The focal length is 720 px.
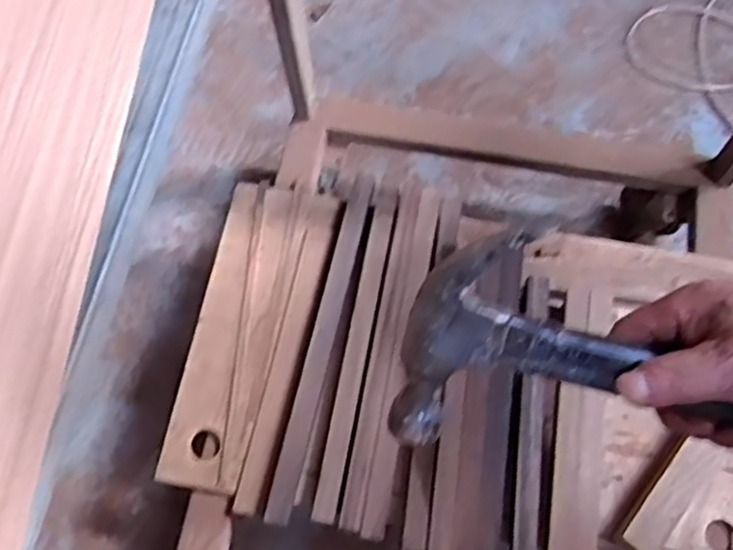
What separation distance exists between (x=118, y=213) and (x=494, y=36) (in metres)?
1.06

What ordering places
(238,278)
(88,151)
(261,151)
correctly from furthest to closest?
(261,151)
(238,278)
(88,151)

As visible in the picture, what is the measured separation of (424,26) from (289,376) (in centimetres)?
79.1

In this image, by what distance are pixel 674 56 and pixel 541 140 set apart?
48.4cm

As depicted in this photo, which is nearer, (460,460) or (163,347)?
(460,460)

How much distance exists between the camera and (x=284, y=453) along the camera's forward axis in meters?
0.94

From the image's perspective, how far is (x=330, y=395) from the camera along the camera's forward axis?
961 millimetres

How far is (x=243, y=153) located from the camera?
4.370 feet

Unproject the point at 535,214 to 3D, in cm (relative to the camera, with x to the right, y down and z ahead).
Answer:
(30.8, -10.9, 129.7)

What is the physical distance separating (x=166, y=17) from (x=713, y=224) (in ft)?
3.56

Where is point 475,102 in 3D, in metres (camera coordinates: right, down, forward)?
(0.208, -0.328, 1.361)

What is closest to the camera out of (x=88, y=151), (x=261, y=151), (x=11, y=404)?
(x=11, y=404)

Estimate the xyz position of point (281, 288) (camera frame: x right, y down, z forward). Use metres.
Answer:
(-0.122, 0.020, 1.030)

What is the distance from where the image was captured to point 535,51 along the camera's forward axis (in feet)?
4.59

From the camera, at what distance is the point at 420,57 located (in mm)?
1411

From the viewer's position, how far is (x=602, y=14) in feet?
4.71

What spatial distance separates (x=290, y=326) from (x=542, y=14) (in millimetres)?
809

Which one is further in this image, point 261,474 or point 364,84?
point 364,84

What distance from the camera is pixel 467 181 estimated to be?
4.295ft

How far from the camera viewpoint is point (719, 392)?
0.34 metres

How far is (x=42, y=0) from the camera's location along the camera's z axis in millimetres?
454

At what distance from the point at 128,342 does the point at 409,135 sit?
57.8 cm

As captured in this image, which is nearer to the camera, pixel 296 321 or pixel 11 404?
pixel 11 404
